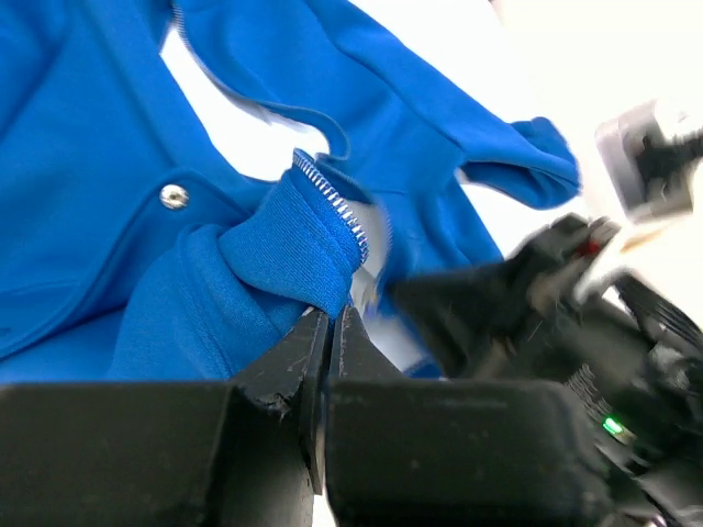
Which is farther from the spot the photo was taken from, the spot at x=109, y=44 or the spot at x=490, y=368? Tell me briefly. the spot at x=109, y=44
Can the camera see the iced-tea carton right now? no
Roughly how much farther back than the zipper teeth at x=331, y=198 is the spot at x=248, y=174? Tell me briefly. The spot at x=248, y=174 is farther by 23.9 centimetres.
